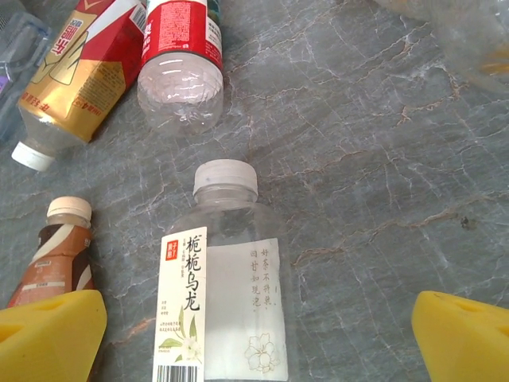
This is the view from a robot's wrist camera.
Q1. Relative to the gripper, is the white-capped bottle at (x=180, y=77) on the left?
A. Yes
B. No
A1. A.

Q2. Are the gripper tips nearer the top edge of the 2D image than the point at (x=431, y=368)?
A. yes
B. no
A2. A.

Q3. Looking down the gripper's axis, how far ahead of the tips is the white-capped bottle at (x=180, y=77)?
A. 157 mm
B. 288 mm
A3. A.

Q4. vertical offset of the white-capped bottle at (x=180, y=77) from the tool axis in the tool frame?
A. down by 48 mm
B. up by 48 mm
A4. B.

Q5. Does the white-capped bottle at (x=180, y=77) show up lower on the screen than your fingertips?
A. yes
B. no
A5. B.

